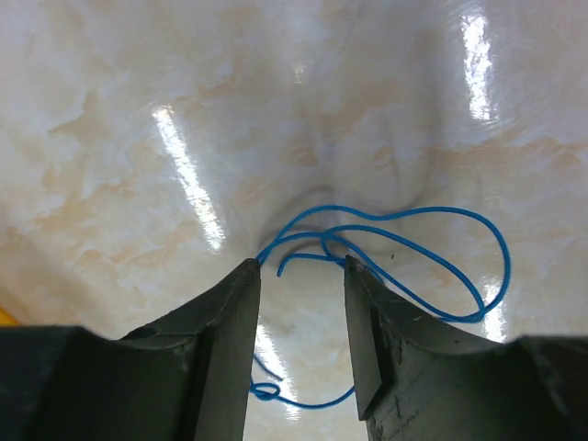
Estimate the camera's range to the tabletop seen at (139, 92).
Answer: 0.128 meters
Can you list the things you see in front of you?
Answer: I see a blue cord, a shiny cream marbled surface, black gripper fingers and a bit of something yellow at the left edge.
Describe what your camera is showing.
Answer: A looped blue cord lies on a glossy, cream-coloured marbled surface, with two black gripper fingers reaching over it from the bottom of the view.
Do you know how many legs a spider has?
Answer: Eight legs.
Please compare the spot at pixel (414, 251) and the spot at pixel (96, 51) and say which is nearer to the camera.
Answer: the spot at pixel (96, 51)
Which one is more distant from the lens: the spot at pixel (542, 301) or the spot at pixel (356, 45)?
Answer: the spot at pixel (542, 301)
